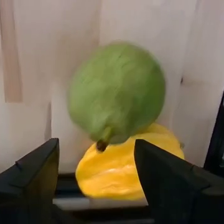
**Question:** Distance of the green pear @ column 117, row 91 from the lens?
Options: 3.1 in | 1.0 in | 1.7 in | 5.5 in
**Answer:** 5.5 in

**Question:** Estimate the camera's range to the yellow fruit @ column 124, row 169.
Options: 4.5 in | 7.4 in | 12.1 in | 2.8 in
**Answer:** 7.4 in

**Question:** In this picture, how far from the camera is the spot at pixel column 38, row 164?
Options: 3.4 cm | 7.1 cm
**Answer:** 7.1 cm

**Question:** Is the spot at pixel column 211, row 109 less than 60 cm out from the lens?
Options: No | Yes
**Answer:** Yes

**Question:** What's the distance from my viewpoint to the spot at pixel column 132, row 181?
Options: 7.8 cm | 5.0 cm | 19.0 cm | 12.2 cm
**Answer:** 19.0 cm

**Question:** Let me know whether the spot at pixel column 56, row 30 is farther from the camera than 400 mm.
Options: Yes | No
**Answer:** No

